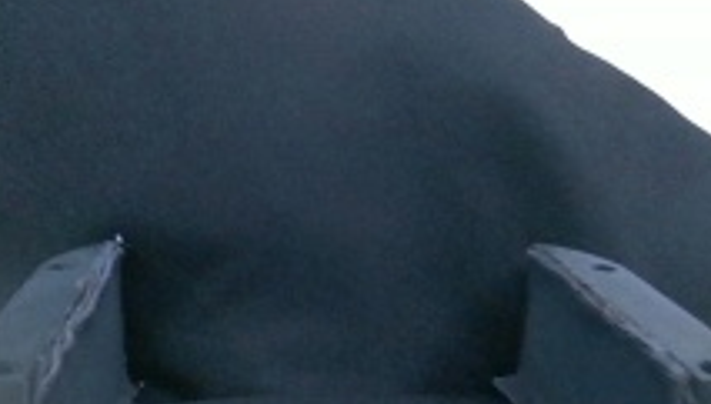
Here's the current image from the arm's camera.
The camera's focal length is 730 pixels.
Question: Which of the cloth at pixel x=225, y=118 and point x=45, y=305 is the camera farther from?
Answer: The cloth at pixel x=225, y=118

Question: What's the distance from my viewpoint to point x=402, y=295?
Answer: Approximately 12.0 cm

Question: How far does the camera sit from point x=595, y=155?
Answer: Approximately 13.1 cm

Question: how far the cloth at pixel x=225, y=118 from point x=549, y=25
Answer: Approximately 7.0 cm

Question: Point x=372, y=392 or point x=549, y=25: which one is farther away from the camera?
Answer: Point x=549, y=25

Question: Estimate the camera's range to point x=78, y=5.
Answer: Approximately 12.9 cm

